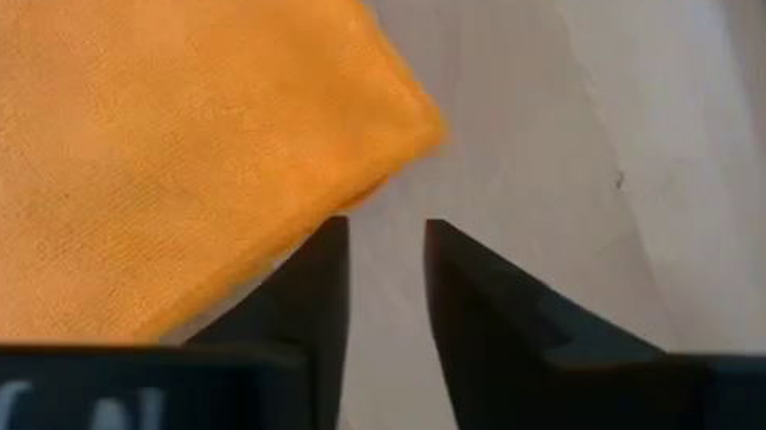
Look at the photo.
claw tip to the orange cloth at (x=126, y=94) distance: 10.2 centimeters
